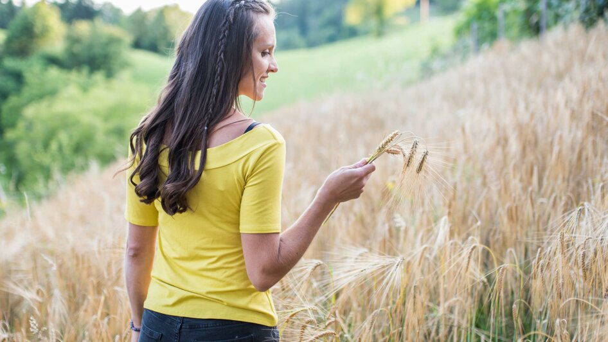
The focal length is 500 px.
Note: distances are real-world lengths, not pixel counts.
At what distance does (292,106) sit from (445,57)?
207 inches

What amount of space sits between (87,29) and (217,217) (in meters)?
39.9

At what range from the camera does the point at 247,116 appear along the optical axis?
1.30 metres

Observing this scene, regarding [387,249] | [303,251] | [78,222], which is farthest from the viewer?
[78,222]

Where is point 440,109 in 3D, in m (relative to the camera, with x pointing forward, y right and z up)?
(5.53, 1.51, 0.68)

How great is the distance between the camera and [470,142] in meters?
3.00

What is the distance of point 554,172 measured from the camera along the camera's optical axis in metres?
2.36

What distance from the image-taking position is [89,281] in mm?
2355

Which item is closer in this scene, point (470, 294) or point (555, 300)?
point (555, 300)

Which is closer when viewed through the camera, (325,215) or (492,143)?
(325,215)

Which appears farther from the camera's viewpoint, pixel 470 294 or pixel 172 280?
pixel 470 294

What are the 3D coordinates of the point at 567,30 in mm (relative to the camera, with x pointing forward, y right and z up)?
(6988, 3671, 1959)

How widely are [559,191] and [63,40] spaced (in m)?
40.5

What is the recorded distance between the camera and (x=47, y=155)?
18547mm

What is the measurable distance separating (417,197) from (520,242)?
979 millimetres

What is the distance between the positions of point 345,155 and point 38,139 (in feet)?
69.3

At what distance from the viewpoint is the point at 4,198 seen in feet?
20.1

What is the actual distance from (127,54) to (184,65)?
40037mm

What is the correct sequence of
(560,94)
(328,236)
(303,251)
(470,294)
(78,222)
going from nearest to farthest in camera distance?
(303,251), (470,294), (328,236), (560,94), (78,222)

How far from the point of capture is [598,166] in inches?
91.6

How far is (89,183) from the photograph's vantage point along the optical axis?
7441 mm

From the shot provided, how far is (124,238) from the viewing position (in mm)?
2693

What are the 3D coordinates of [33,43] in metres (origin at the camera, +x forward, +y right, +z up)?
(35.09, -18.93, 8.94)
